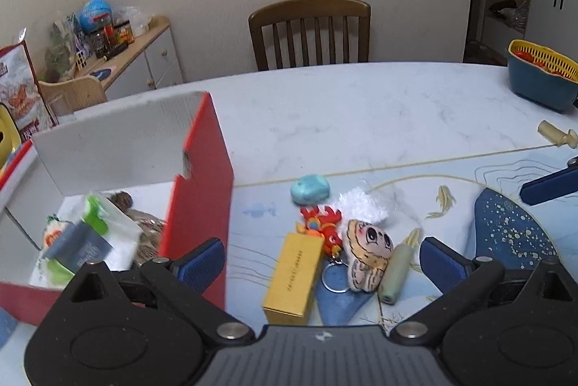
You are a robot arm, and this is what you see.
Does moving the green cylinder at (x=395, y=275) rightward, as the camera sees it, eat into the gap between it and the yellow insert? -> yes
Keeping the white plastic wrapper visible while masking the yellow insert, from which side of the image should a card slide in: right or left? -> right
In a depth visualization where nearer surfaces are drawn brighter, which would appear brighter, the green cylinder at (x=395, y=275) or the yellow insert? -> the green cylinder
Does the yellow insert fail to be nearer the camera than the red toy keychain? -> yes
